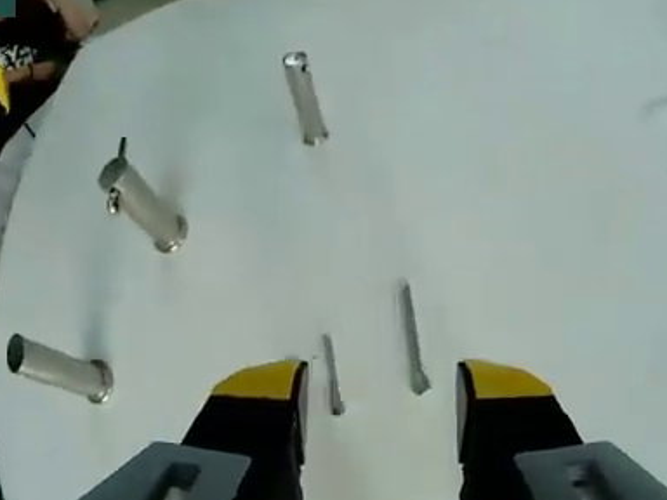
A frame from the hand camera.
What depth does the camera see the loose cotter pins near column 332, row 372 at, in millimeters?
roughly 162mm
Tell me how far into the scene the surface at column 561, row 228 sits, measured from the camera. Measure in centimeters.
roughly 17.2cm
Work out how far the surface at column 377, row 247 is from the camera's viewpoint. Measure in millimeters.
roughly 187mm
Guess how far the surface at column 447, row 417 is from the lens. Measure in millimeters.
roughly 144mm
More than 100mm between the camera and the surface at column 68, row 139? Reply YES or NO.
YES
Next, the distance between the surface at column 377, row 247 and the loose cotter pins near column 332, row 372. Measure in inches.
roughly 2.6in
